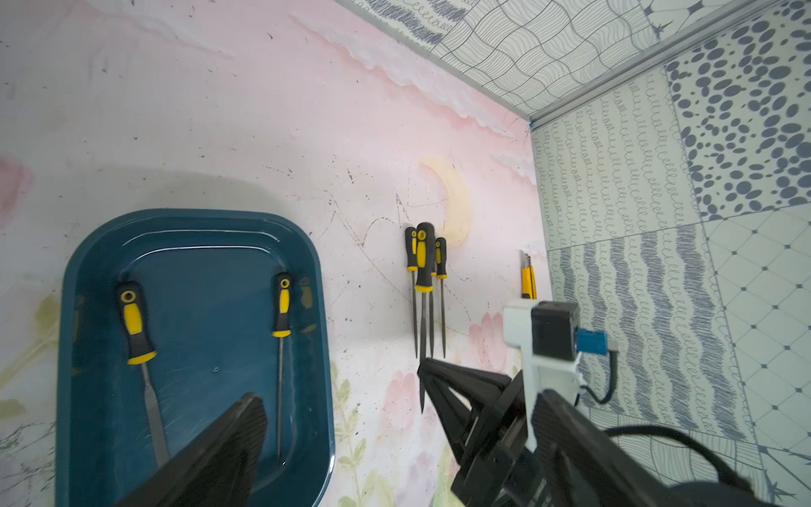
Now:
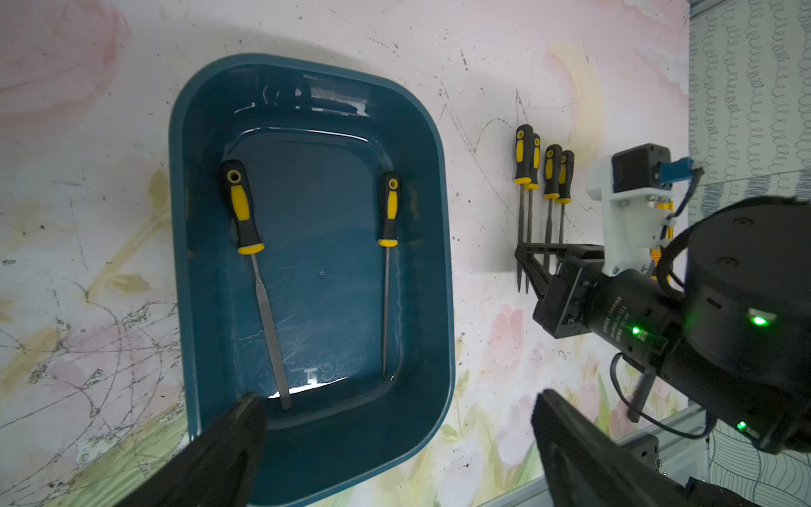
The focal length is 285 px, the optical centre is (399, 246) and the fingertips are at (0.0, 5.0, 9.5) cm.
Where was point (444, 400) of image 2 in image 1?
[324, 479]
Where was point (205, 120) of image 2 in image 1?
[103, 253]
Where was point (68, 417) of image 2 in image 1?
out of view
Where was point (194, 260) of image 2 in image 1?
[78, 377]
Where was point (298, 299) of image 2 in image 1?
[190, 398]
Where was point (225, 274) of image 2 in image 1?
[112, 385]
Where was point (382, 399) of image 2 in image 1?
[278, 481]
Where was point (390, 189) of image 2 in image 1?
[282, 288]
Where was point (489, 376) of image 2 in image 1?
[386, 440]
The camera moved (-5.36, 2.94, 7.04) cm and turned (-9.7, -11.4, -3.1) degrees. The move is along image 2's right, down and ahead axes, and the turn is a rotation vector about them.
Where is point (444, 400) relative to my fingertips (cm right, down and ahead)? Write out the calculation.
Same point in image 1: (324, 479)
Lens distortion: small
With the camera's turn undone = (324, 479) rotated by (9.7, 11.4, 3.1) degrees = (378, 400)
Disparity in x = 378 - 444 = -66 px
Pixels from centre = 378 - 399 = -21 px
Depth = (focal length * move right - pixels from centre * move ahead) / disparity = (285 * (-5.36) - (-21) * 7.04) / (-66) = (-1527.6 - (-147.84)) / (-66) = -1379.76 / (-66) = 20.9 cm
Right of the camera ≈ 3.3 cm
Down from the camera ≈ 10.5 cm
Offset = (right, down, depth) - fingertips = (3.3, 10.5, 20.9) - (0.0, 5.0, 9.5) = (3.3, 5.5, 11.4) cm
Between the fingers? no
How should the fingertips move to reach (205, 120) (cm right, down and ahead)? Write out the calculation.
Same point in image 1: (103, 253)
Lens distortion: small, but non-square pixels can throw off triangulation
Depth ≈ 16.7 cm
Right of the camera ≈ -11.4 cm
Down from the camera ≈ -7.0 cm
Offset = (right, down, depth) - fingertips = (-11.4, -7.0, 16.7) - (0.0, 5.0, 9.5) = (-11.4, -12.0, 7.2) cm
Between the fingers? no
